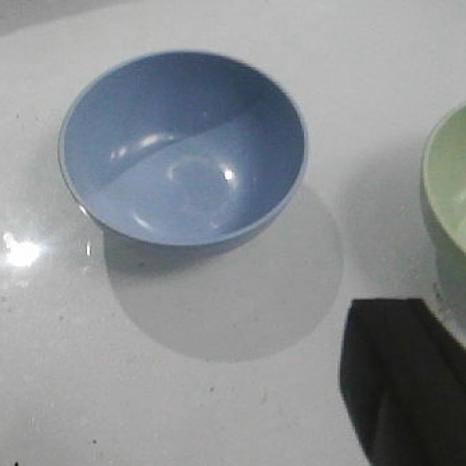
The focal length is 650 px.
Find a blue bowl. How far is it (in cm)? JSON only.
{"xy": [184, 150], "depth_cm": 41.0}
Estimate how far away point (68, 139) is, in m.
0.361
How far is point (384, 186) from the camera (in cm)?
39.5
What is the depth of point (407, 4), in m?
0.485
